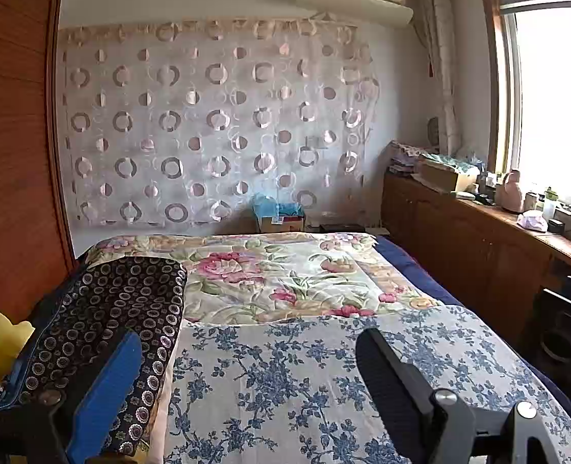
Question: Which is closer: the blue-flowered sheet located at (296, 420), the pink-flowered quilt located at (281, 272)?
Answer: The blue-flowered sheet sits closer.

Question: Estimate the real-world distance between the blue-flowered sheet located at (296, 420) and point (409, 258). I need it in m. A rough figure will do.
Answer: ~1.2 meters

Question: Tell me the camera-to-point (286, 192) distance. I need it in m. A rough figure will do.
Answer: Around 2.2 meters.

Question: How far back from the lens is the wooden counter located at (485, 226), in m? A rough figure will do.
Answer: Around 1.4 meters.

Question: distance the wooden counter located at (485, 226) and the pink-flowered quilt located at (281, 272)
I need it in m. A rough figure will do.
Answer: Around 1.1 meters.

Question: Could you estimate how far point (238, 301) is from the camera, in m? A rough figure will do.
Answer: 1.0 meters.

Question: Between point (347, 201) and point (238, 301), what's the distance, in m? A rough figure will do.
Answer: approx 1.5 meters

